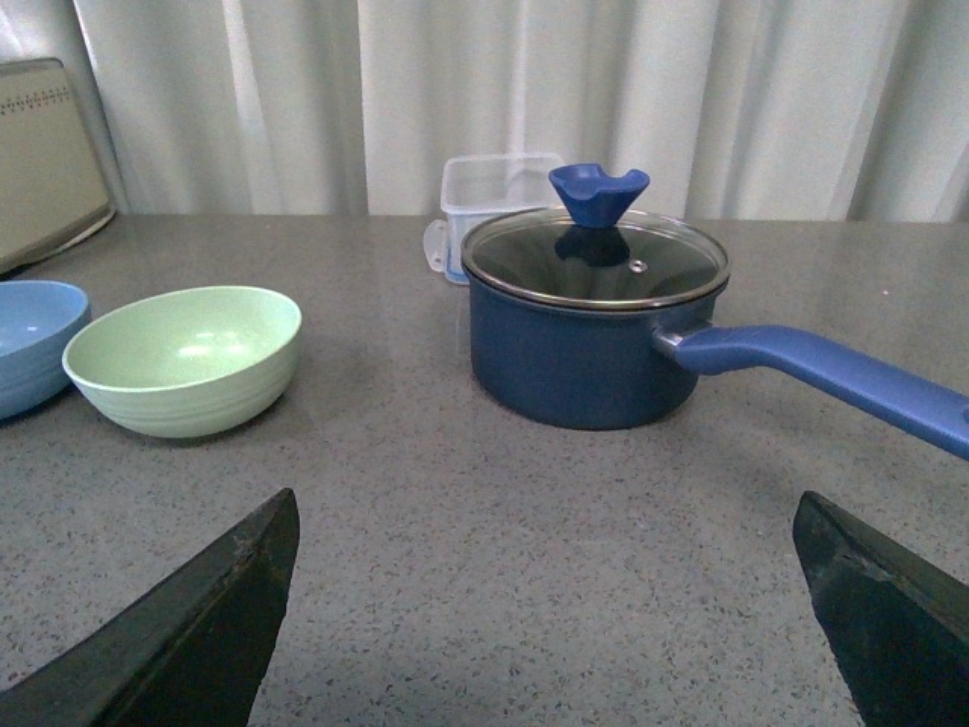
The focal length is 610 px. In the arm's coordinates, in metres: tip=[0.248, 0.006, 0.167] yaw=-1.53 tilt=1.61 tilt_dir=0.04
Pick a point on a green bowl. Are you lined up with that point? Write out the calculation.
Green bowl: pixel (183, 362)
Going straight down, the gripper lands: below the picture
Error right in the picture ≈ -0.219 m
Error up in the picture ≈ 0.286 m
Picture right, in the arm's axes = (cos(yaw), sin(yaw)) = (cos(-1.53), sin(-1.53)) = (0.041, -0.999)
Picture up, in the arm's axes = (-sin(yaw), cos(yaw)) = (0.999, 0.041)
Move = error right · picture right + error up · picture up = -0.219 · (0.041, -0.999) + 0.286 · (0.999, 0.041) = (0.277, 0.231) m
Target = tip + move = (0.248, 0.006) + (0.277, 0.231) = (0.525, 0.237) m
Distance to move = √(0.277² + 0.231²) = 0.361 m
Lined up (within 0.02 m)? 0.361 ≥ 0.02, so no
